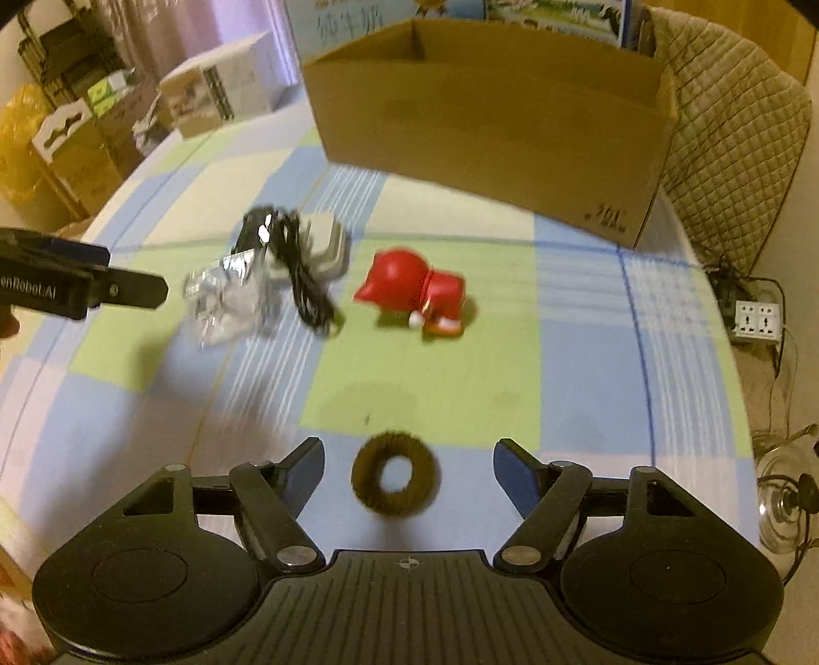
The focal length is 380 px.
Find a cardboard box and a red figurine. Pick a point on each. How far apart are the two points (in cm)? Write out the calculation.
Cardboard box: at (556, 126), depth ~ 22.5 cm
Red figurine: at (402, 282), depth ~ 23.7 cm
Offset across the image ~ 16.2 cm
Depth offset = 23.7 - 22.5 = 1.2 cm
Total distance = sqrt(offset across the image**2 + depth offset**2) = sqrt(16.2**2 + 1.2**2) = 16.2 cm
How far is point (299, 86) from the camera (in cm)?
56.2
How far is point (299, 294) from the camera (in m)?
0.256
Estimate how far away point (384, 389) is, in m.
0.238
